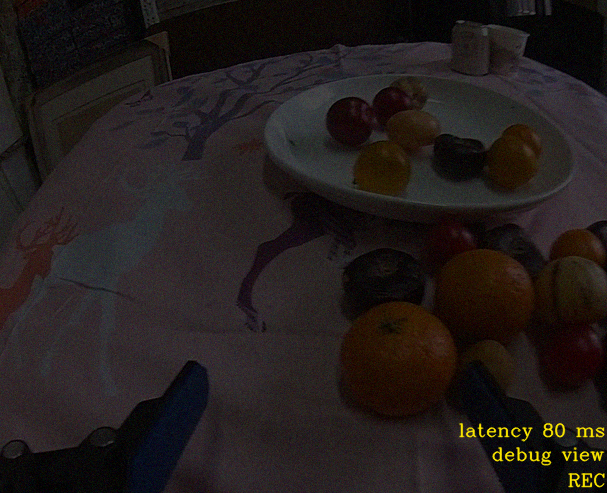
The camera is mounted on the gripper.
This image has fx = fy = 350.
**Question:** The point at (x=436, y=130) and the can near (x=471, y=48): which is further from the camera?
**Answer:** The can near (x=471, y=48)

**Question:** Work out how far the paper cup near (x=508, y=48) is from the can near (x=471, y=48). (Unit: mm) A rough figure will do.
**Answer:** About 69 mm

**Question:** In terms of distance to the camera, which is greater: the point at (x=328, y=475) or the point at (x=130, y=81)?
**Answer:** The point at (x=130, y=81)

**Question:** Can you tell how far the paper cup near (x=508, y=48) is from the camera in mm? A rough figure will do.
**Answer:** About 438 mm

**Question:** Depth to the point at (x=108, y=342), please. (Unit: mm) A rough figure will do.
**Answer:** About 171 mm

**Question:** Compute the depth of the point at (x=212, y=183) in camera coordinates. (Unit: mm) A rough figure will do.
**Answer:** About 284 mm

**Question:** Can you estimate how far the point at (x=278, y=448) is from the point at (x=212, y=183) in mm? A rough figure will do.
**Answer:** About 218 mm

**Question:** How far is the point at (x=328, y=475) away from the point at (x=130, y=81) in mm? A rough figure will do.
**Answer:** About 1335 mm

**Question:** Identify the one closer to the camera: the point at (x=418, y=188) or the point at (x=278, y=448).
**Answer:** The point at (x=278, y=448)

